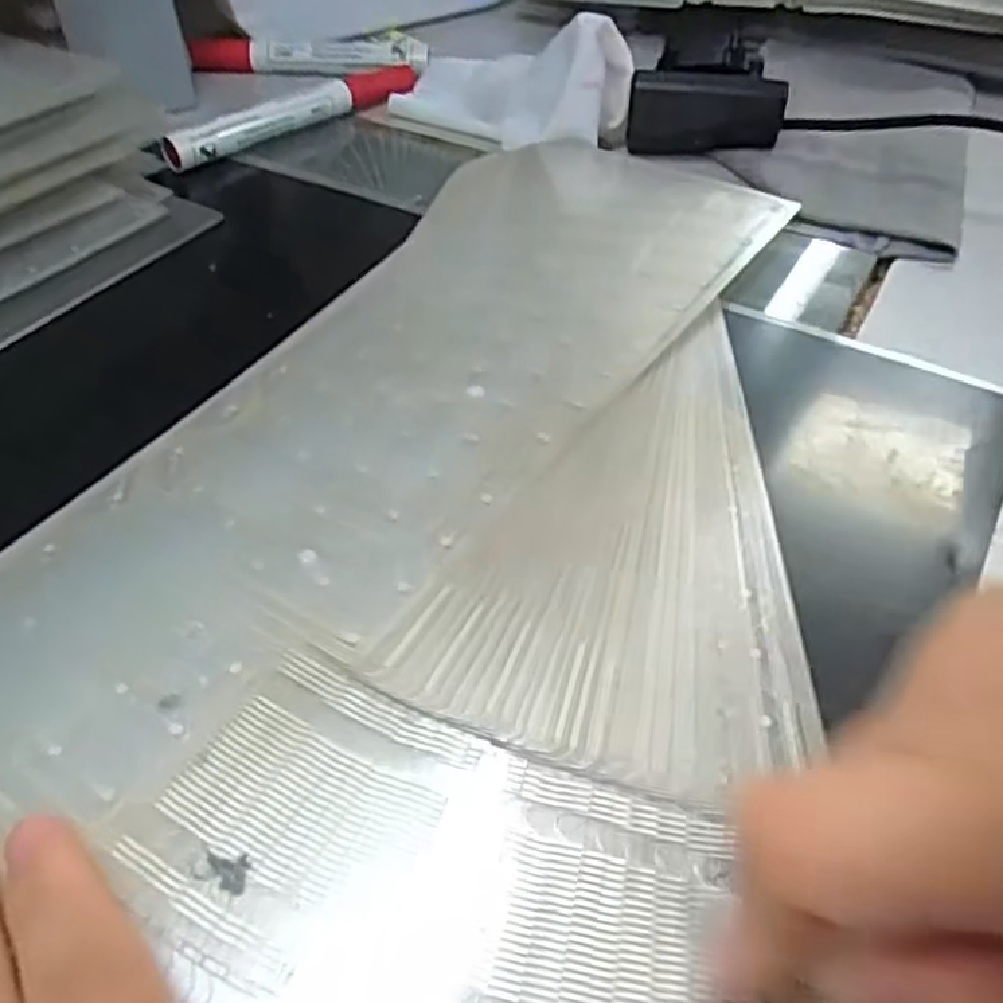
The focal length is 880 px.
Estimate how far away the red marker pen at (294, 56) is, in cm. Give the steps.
Edge pixels: (190, 57), (428, 51)
Physical size parallel to the image plane ≈ 12.9 cm
Size in pixels = √((428 − 190)² + (57 − 51)²) = 238 px
Distance from the camera = focal length × physical size / size in pixels = 880 × 12.9 / 238 = 47.7 cm
